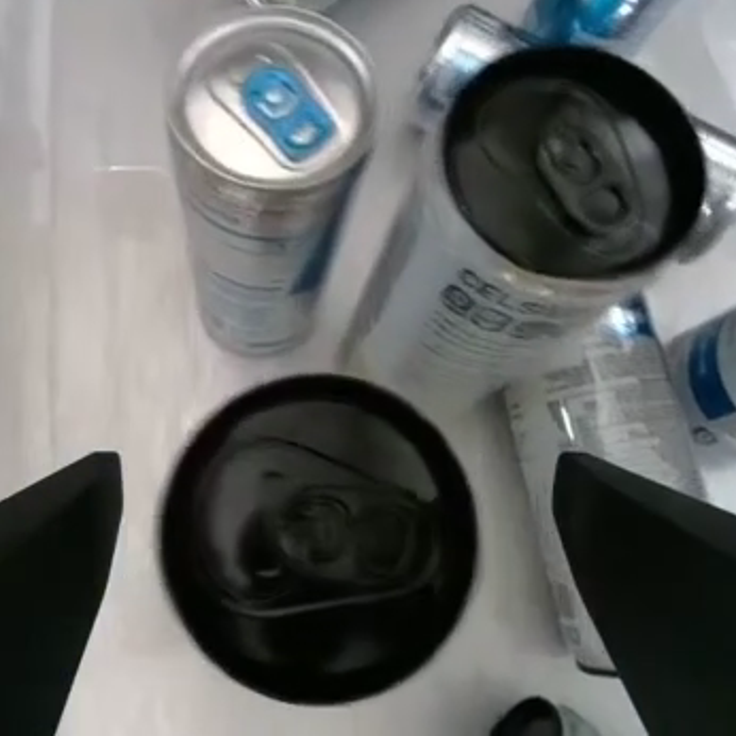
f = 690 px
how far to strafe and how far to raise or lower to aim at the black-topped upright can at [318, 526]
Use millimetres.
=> 2 mm to the left / 11 mm down
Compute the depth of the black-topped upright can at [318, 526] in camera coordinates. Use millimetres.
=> 117 mm
